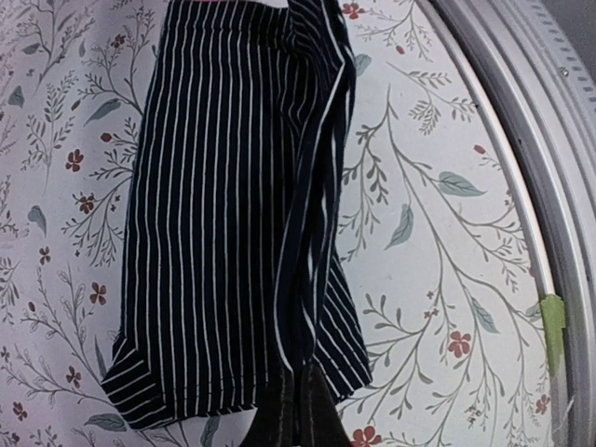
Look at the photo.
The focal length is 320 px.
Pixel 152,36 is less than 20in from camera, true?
yes
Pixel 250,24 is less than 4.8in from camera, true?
no
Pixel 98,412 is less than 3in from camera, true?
no
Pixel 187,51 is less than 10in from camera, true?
yes
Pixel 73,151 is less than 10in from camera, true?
yes
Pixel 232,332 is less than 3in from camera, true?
no
